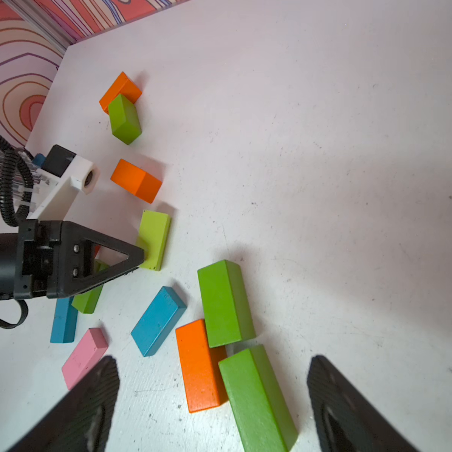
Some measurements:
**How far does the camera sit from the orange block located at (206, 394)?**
Roughly 19.3 centimeters.

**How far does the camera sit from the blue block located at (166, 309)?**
Roughly 25.2 centimeters.

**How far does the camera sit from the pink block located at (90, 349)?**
Roughly 28.7 centimeters.

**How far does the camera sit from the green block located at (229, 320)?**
Roughly 19.8 centimeters.

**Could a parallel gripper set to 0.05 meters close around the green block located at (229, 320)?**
Yes

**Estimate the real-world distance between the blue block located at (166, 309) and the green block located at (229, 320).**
Close to 8.1 centimeters.

